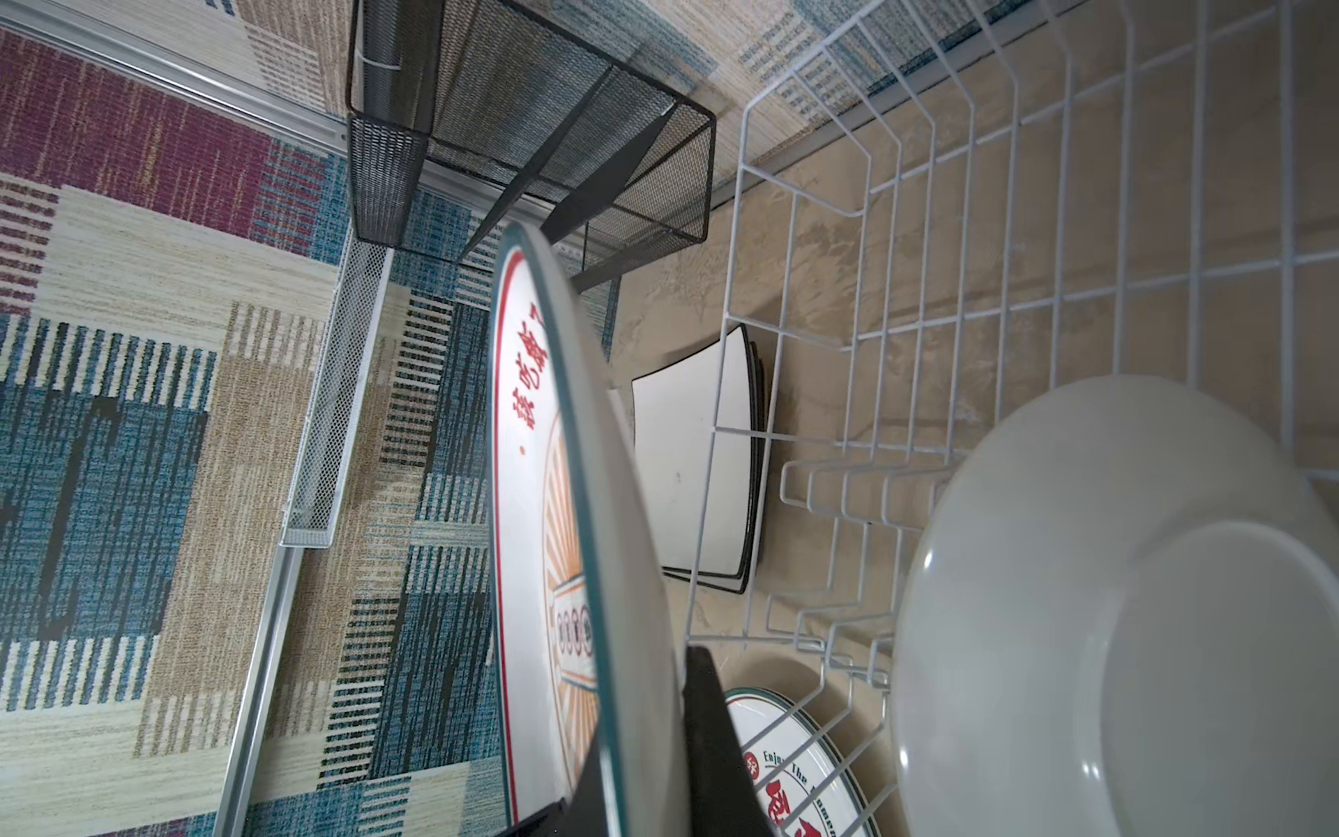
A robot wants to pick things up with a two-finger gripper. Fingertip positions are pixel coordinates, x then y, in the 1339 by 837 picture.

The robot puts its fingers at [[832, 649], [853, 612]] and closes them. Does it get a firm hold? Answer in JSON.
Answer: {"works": false, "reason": "finger_hits_object"}

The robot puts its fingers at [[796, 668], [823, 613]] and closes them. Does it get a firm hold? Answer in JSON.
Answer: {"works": true}

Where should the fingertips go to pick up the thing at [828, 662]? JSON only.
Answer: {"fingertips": [[792, 631], [837, 677]]}

